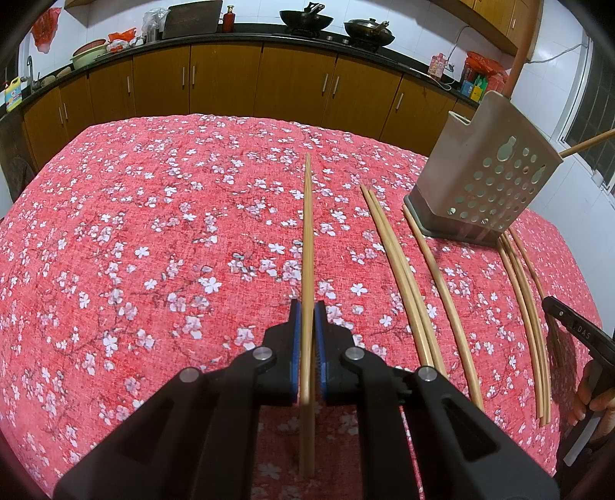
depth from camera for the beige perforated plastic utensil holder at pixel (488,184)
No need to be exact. 0.15 m
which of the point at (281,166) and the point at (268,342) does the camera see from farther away the point at (281,166)
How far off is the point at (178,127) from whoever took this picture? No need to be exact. 0.24 m
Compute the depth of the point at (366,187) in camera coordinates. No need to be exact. 0.22 m
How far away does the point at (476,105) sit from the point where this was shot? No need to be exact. 1.01 m
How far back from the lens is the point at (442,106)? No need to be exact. 1.06 m
